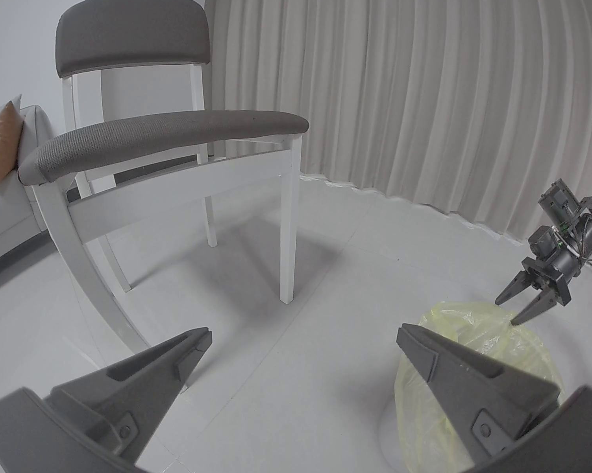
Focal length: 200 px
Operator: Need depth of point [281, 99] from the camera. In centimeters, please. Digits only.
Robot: 130.3
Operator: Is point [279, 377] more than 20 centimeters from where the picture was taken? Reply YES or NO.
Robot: YES
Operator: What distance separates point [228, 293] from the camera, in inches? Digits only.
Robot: 21.6
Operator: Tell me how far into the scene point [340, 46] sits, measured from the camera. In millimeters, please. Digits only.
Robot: 964
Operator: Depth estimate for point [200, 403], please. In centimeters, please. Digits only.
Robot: 30.2
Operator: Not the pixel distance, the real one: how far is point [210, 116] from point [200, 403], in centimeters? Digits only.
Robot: 47.3
